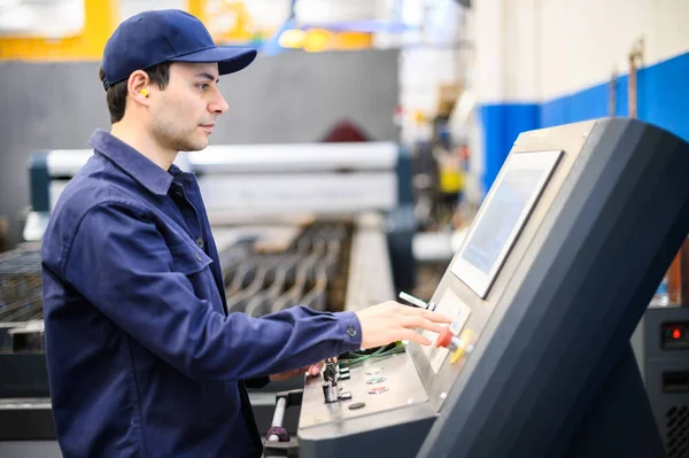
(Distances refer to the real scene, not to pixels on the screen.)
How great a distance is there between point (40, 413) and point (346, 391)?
1.21 m

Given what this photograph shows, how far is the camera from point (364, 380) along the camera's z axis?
1463 millimetres

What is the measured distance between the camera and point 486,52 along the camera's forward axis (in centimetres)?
721

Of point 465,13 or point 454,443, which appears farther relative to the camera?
point 465,13

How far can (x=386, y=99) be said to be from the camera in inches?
236

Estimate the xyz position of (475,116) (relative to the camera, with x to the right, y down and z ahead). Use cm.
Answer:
(143, -122, 839)

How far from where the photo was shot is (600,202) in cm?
115

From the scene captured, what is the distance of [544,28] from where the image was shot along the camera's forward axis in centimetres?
569

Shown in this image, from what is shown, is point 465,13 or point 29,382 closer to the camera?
point 29,382

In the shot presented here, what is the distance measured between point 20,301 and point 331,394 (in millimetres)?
1956

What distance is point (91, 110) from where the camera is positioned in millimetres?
5656

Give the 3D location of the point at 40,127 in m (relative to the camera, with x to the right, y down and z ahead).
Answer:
(-2.28, -0.76, 5.79)

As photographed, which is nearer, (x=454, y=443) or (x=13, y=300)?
(x=454, y=443)

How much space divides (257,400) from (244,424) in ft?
2.52

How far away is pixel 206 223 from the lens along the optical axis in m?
1.58

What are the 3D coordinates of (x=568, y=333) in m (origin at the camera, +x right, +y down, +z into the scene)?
(0.34, 0.16, 1.18)

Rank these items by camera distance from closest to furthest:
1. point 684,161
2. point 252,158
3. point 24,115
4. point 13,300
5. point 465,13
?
point 684,161, point 13,300, point 252,158, point 24,115, point 465,13

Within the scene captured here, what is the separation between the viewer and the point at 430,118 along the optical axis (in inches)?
593

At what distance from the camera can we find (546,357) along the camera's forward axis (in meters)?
1.18

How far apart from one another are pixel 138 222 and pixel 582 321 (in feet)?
2.36

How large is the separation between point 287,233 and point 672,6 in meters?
4.19

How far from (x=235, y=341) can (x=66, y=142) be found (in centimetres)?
504

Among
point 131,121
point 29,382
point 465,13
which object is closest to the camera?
point 131,121
